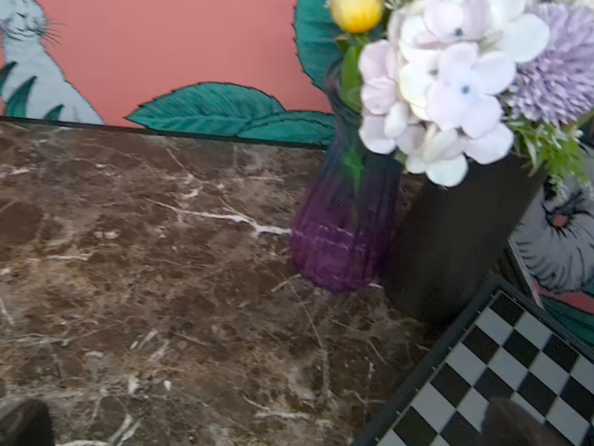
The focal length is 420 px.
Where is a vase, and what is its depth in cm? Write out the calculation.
Position in the image: (346, 211)
Edge pixels: (318, 173), (398, 191)
Apparent span = √((398 - 318)² + (191 - 173)²) = 82 px
Actual span ≈ 7.5 cm
Distance from the camera = focal length · actual span / apparent span = 420 · 7.5 / 82 = 38.4 cm
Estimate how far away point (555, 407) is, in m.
0.367
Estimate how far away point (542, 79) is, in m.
0.220
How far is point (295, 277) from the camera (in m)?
0.479
